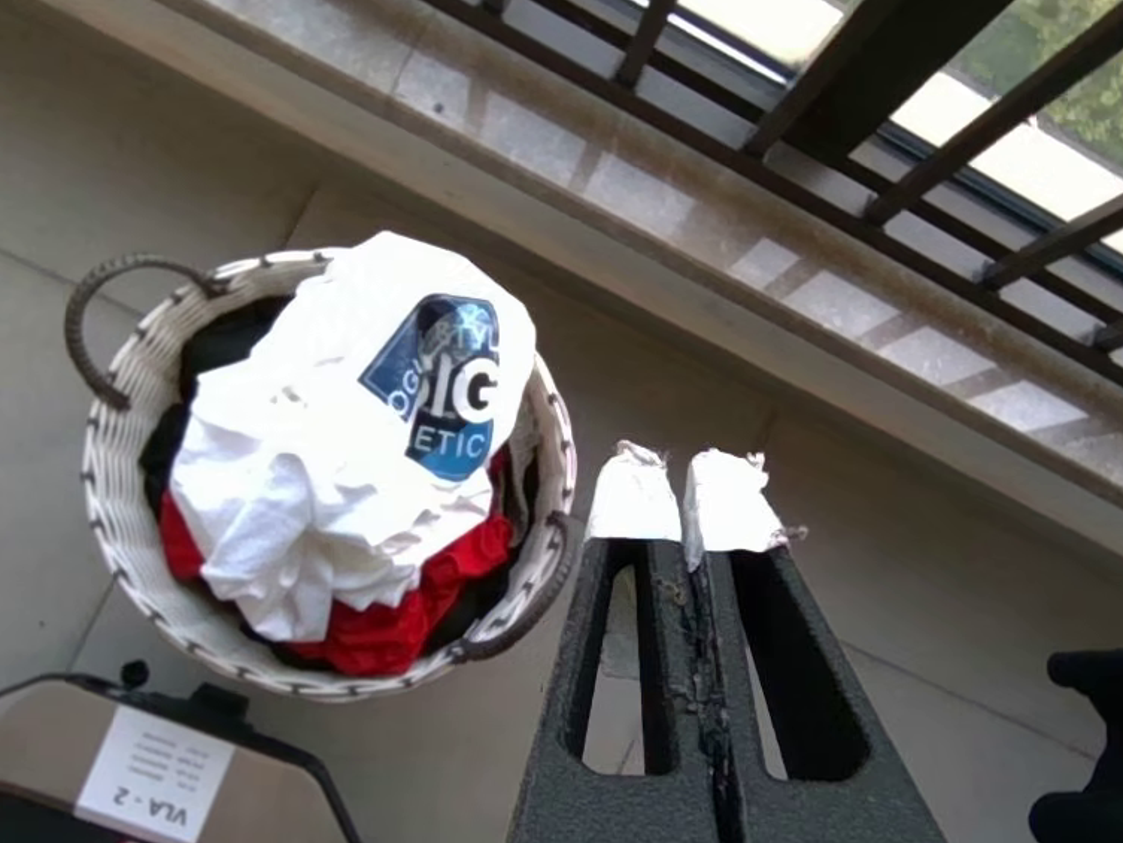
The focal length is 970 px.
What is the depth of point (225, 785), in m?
0.86
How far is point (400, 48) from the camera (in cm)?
89.8
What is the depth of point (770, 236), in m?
0.96
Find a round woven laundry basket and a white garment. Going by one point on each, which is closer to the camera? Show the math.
Round woven laundry basket: at (136, 388), depth ≈ 80.0 cm
White garment: at (348, 428), depth ≈ 67.4 cm
Depths: 67.4 < 80.0
Closer to the camera: white garment
